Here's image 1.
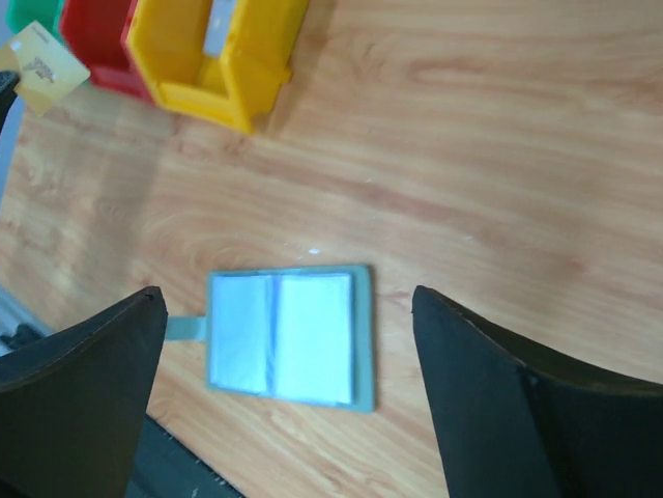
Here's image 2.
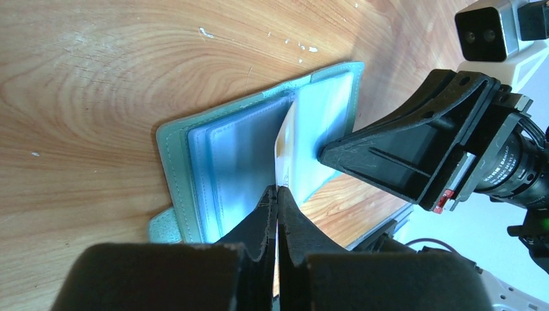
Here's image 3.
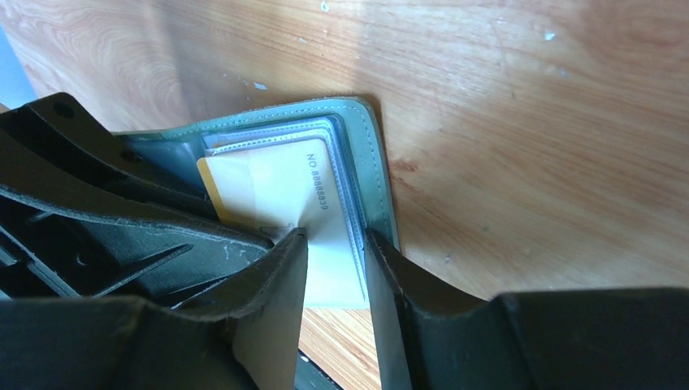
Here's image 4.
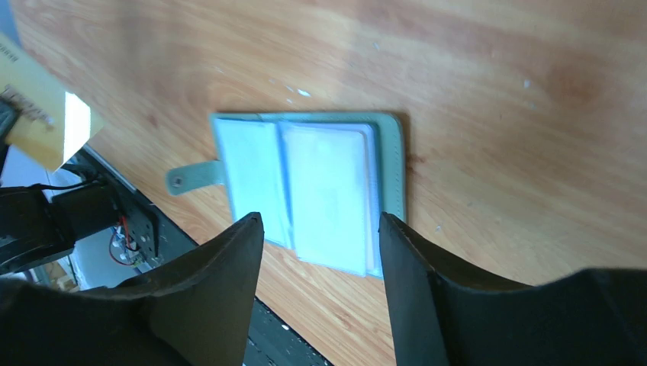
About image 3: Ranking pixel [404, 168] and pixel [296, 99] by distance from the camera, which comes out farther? Pixel [296, 99]
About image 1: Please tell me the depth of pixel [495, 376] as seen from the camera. 91 millimeters
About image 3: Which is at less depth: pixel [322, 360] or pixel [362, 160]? Pixel [362, 160]
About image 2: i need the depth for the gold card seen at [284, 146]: 162 millimeters
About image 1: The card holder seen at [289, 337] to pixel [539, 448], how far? 277 millimeters
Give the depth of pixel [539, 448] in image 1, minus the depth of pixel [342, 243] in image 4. -127 millimeters
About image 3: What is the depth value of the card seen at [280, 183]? 139 millimeters
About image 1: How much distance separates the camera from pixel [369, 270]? 328 millimeters
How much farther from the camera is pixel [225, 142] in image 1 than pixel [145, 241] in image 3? 258 millimeters
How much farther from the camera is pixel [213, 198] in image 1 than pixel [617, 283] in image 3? 310 millimeters
